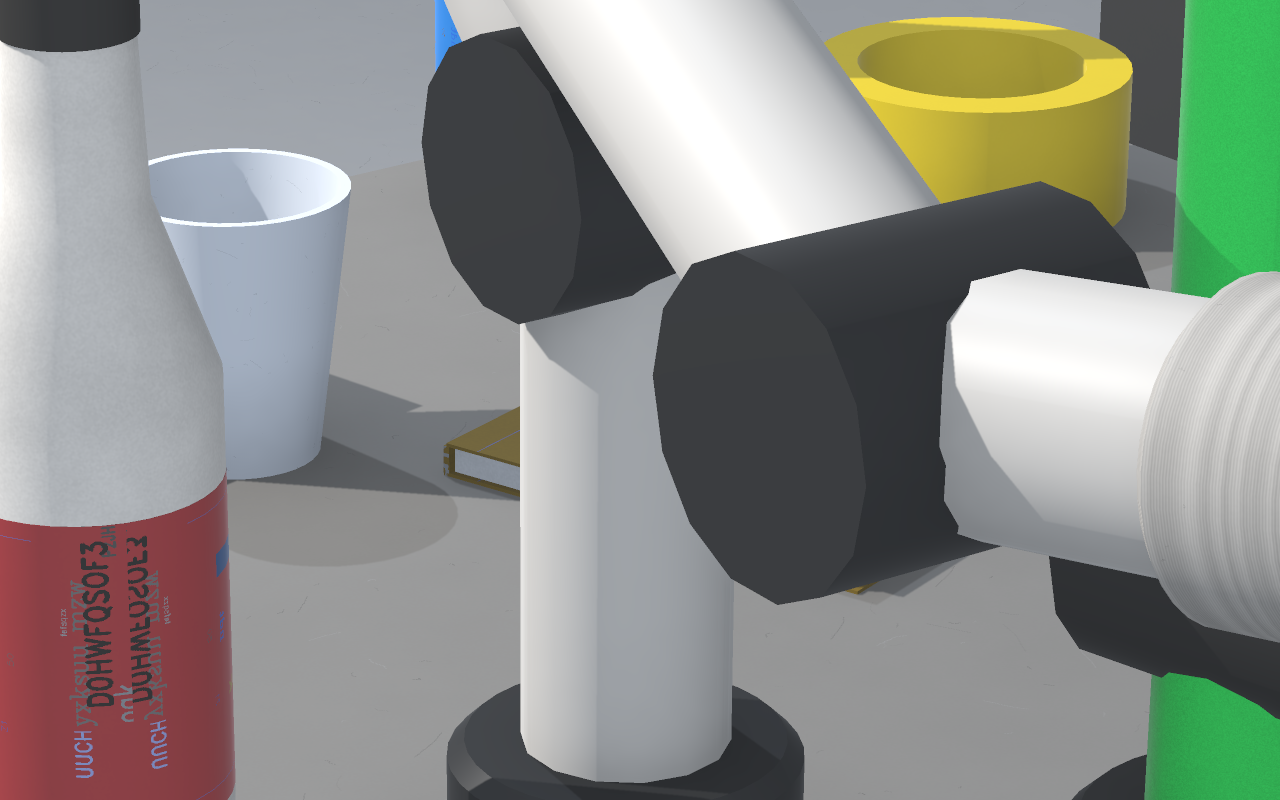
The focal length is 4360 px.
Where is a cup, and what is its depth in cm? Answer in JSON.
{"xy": [261, 288], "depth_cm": 120.4}
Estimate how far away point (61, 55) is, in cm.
88.9
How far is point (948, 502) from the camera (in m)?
0.745
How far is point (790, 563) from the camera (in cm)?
75.6
